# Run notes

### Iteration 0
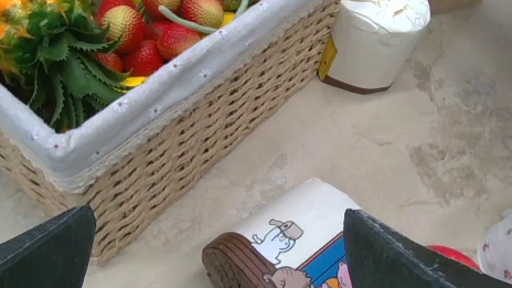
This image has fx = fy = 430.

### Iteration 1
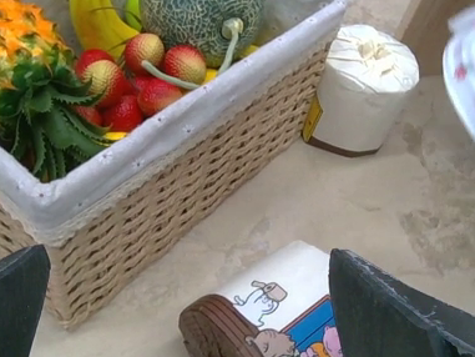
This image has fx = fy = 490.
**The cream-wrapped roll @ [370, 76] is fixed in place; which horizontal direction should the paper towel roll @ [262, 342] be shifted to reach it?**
Right.

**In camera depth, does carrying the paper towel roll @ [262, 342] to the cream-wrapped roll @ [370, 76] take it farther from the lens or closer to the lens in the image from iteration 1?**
Farther.

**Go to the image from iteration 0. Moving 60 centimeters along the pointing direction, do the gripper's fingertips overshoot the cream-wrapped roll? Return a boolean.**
True

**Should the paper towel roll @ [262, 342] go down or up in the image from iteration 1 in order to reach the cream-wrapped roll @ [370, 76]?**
Up.

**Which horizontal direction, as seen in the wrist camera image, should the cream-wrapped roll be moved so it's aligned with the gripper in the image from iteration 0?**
Left.

